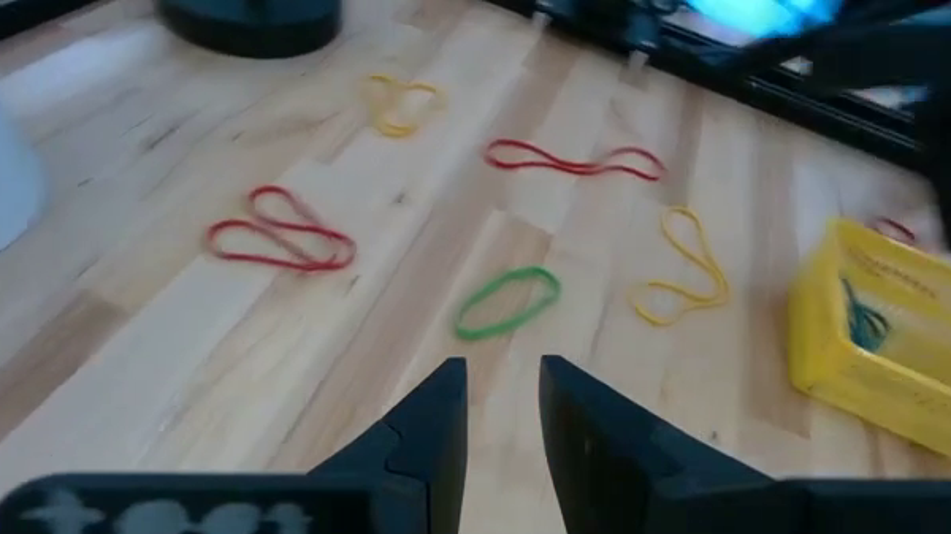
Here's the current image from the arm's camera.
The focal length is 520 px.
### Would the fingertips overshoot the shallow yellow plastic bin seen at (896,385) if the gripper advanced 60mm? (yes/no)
No

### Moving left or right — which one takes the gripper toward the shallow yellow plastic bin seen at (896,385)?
Right

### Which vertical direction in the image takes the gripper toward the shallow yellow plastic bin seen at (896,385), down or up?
Down

